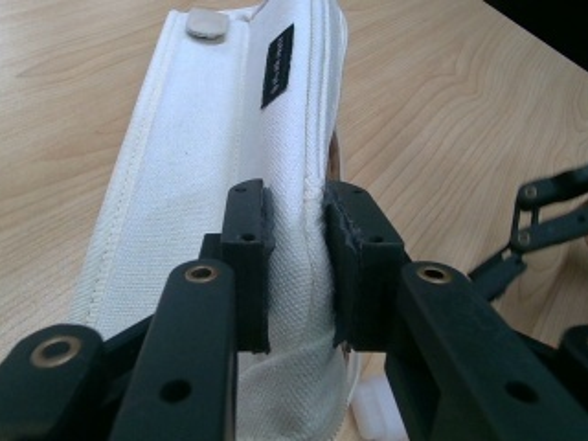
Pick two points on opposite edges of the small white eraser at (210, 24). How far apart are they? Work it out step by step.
Real size ≈ 2.4 cm
Opposite edges: (189, 21), (227, 27)
Apparent size = √((227 − 189)² + (27 − 21)²) = 38 px
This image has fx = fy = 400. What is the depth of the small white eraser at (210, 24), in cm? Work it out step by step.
Depth = focal length × real size ÷ apparent size = 400 × 2.4 ÷ 38 = 25.3 cm
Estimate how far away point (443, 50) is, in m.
0.37
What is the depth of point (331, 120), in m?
0.14
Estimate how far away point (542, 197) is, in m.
0.18
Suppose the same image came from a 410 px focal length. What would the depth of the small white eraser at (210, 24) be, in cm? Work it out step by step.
Depth = focal length × real size ÷ apparent size = 410 × 2.4 ÷ 38 = 25.9 cm
